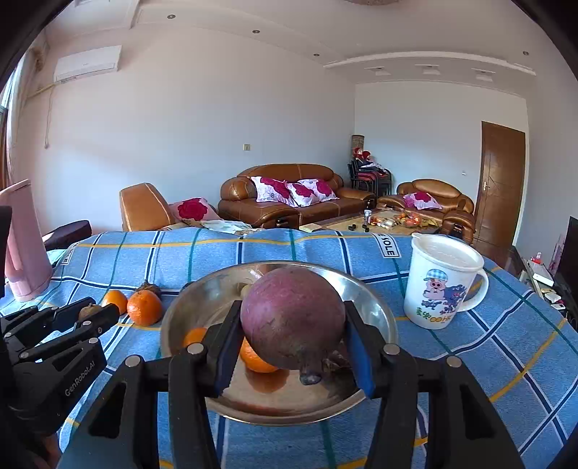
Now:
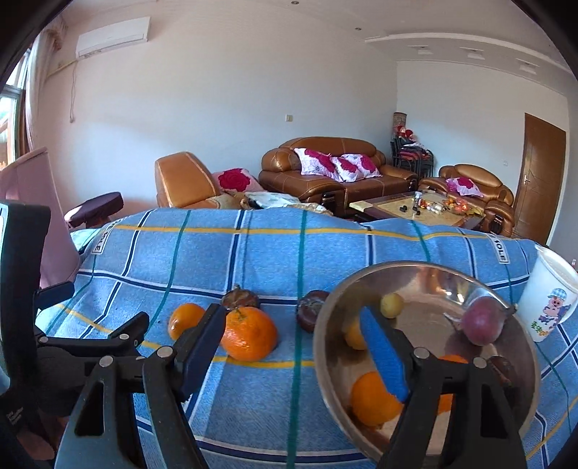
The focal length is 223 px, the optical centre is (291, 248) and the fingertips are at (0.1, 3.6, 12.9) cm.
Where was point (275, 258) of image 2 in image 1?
[174, 263]
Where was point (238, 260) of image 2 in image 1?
[152, 265]
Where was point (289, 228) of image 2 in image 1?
[185, 241]
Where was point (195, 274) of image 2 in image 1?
[126, 276]
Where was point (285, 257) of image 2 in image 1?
[180, 262]
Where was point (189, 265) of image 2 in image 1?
[123, 270]
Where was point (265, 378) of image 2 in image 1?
[150, 336]
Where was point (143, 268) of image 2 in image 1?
[94, 274]
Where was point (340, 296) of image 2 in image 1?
[195, 285]
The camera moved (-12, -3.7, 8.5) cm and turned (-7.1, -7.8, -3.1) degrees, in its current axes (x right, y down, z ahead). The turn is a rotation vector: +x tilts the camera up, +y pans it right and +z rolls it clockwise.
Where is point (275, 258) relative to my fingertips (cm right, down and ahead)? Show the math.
In image 1: (174, 263)
Lens distortion: too large to triangulate
Estimated depth ~ 24.9 cm
Right of the camera = (x - centre x) * depth / focal length = (275 - 291) * 24.9 / 223 = -1.8 cm
Down from the camera = (y - centre y) * depth / focal length = (258 - 248) * 24.9 / 223 = 1.1 cm
Offset = (right, down, depth) - fingertips = (-1.8, 1.1, 24.9) - (0.1, 3.6, 12.9) = (-1.9, -2.5, 12.0) cm
Between the fingers? no
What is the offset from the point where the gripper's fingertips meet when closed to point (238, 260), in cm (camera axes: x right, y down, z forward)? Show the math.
In image 1: (152, 265)
Lens distortion: too large to triangulate
Estimated depth ~ 25.1 cm
Right of the camera = (x - centre x) * depth / focal length = (238 - 291) * 25.1 / 223 = -6.0 cm
Down from the camera = (y - centre y) * depth / focal length = (260 - 248) * 25.1 / 223 = 1.4 cm
Offset = (right, down, depth) - fingertips = (-6.0, 1.4, 25.1) - (0.1, 3.6, 12.9) = (-6.1, -2.2, 12.2) cm
Between the fingers? no
